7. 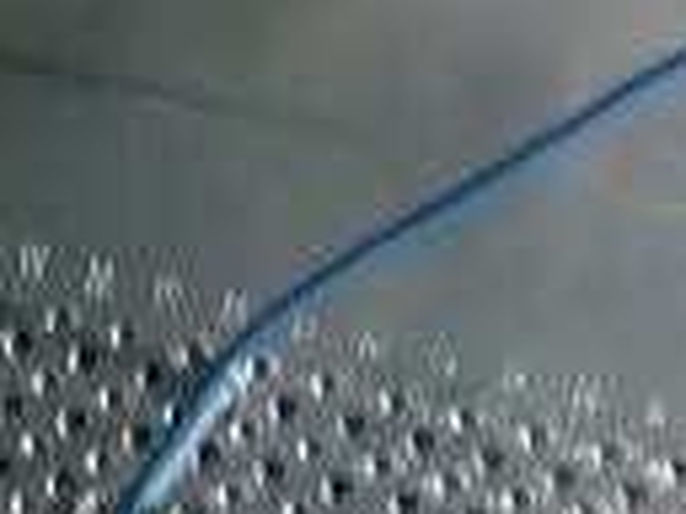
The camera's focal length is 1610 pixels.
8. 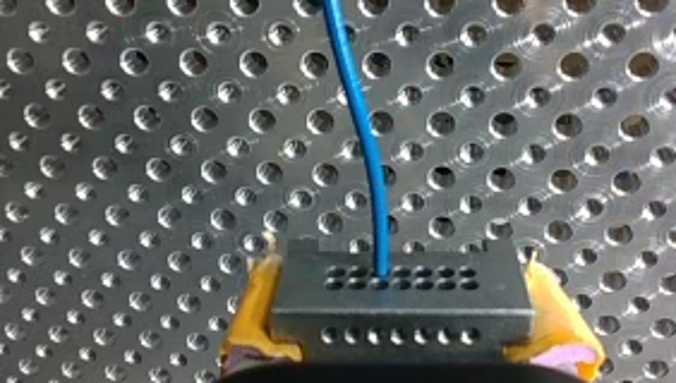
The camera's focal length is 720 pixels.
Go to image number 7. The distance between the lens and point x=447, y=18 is 17.0 inches.
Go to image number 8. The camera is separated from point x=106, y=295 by 11.7 inches.
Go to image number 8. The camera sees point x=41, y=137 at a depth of 10.4 inches.
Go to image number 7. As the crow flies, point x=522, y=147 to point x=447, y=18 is 1.5 inches.
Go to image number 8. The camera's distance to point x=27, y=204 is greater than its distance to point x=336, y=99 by 1.8 inches.
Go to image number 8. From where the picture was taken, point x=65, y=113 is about 10.1 inches away.
